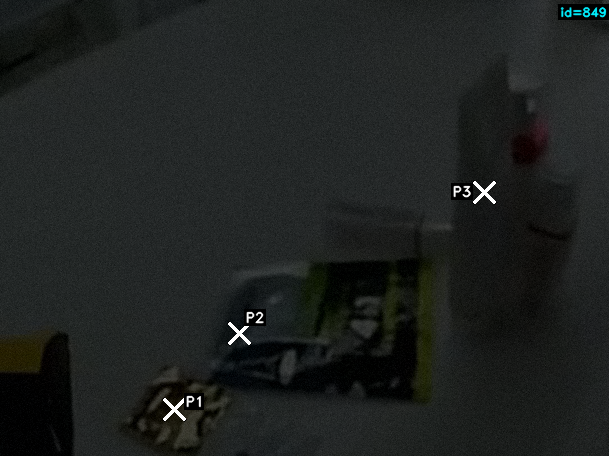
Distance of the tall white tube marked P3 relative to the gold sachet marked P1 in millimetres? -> Estimated: 241 millimetres.
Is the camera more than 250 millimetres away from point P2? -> yes
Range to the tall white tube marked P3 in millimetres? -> 212 millimetres or so.
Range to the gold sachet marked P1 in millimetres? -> That's 303 millimetres.
